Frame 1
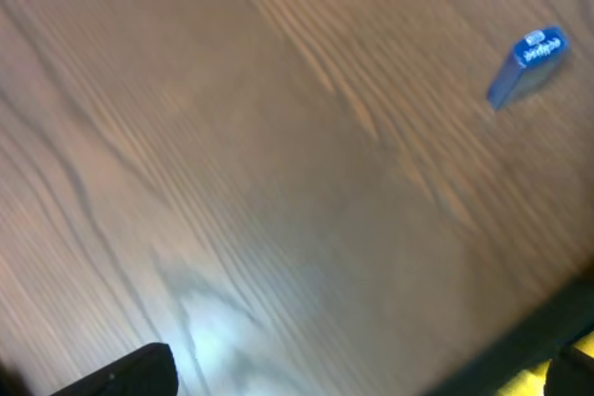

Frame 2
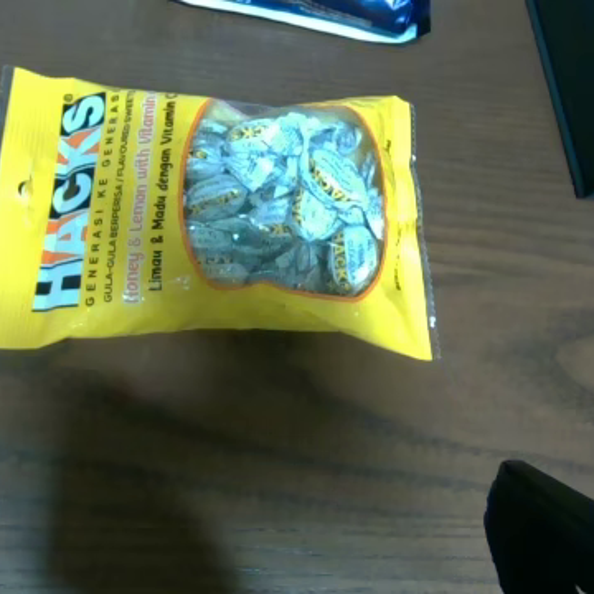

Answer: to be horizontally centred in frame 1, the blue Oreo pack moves left.
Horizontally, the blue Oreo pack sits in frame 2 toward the right.
